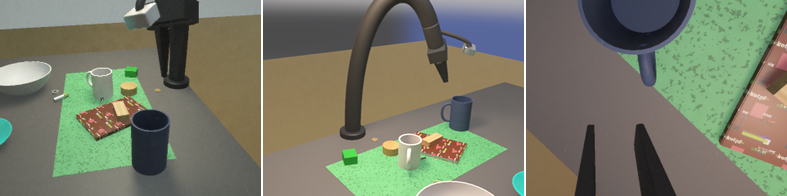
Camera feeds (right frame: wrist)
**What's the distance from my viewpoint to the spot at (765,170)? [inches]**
The camera sees the spot at (765,170) at a depth of 13.2 in.

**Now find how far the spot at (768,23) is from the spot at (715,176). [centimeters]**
distance from the spot at (715,176) to the spot at (768,23) is roughly 17.8 cm

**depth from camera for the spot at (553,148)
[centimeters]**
Looking through the camera, the spot at (553,148) is about 33.4 cm away.

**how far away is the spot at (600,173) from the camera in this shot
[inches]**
Looking through the camera, the spot at (600,173) is about 13.6 in away.

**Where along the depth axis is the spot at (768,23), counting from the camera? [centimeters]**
The distance from the camera to the spot at (768,23) is 27.9 cm.

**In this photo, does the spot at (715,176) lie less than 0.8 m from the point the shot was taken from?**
yes

